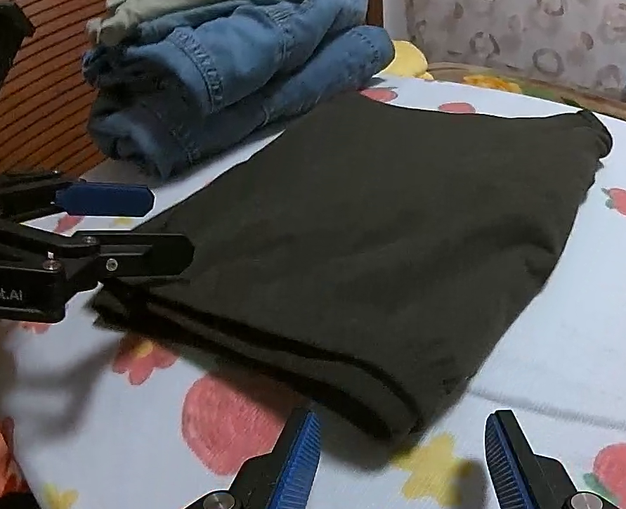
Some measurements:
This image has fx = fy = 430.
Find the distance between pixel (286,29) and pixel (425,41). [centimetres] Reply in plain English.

Measured point to point, pixel (286,29) and pixel (425,41) are 204.7 cm apart.

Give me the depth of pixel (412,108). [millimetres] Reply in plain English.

Measured from the camera, pixel (412,108) is 345 mm away.

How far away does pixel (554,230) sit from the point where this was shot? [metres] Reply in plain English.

Pixel (554,230) has a depth from the camera of 0.192 m.

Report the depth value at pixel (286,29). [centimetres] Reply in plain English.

From the viewpoint of this photo, pixel (286,29) is 32.8 cm away.

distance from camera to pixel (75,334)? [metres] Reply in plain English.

Pixel (75,334) sits 0.195 m from the camera.

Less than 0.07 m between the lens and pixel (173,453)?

No.

